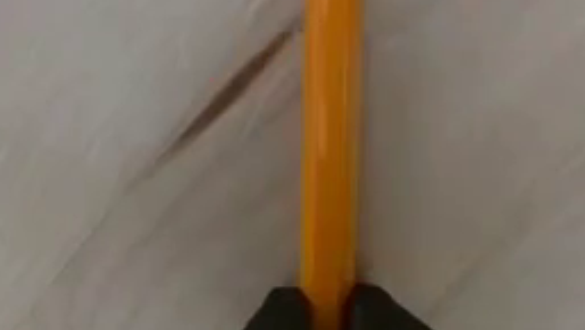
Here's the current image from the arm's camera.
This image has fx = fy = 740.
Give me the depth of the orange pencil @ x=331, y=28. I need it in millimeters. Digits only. 94
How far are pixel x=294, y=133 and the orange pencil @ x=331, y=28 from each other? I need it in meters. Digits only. 0.014
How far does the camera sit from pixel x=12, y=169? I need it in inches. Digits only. 3.9
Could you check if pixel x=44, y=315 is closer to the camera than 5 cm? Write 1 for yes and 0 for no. 0
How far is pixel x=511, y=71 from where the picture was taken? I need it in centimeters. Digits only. 9.8
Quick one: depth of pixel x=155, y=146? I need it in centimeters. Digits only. 9.8
